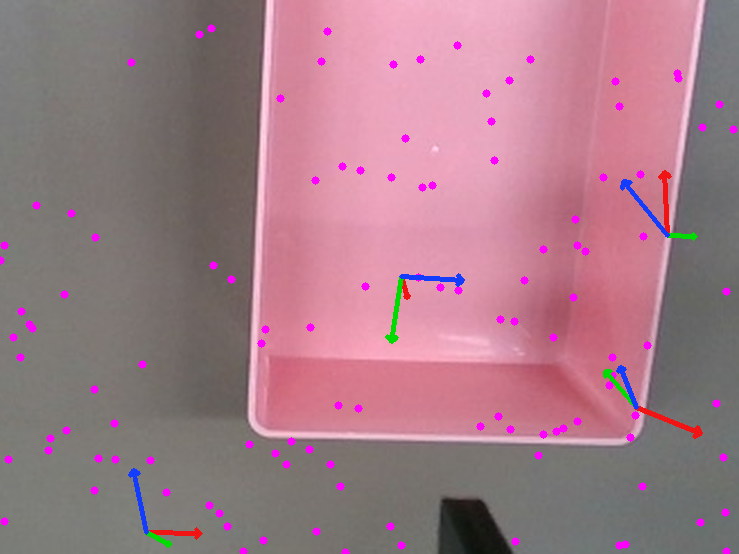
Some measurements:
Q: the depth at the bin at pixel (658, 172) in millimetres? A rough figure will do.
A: The camera sees the bin at pixel (658, 172) at a depth of 528 millimeters.
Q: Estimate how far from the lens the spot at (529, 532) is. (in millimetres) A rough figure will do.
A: From where the picture was taken, the spot at (529, 532) is about 694 millimeters away.
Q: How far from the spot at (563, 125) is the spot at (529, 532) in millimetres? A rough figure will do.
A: From the spot at (529, 532) to the spot at (563, 125) it is 306 millimeters.
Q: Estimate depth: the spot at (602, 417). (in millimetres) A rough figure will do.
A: The camera depth at the spot at (602, 417) is 585 millimeters.
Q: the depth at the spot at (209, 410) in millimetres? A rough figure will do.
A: The estimated depth of the spot at (209, 410) from the camera is 627 millimeters.
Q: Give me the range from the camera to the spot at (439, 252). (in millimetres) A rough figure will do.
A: Looking through the camera, the spot at (439, 252) is about 616 millimeters away.
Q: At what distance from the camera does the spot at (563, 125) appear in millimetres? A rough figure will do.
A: The camera sees the spot at (563, 125) at a depth of 602 millimeters.
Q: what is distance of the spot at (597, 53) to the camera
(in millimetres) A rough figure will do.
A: From where the picture was taken, the spot at (597, 53) is about 591 millimeters away.
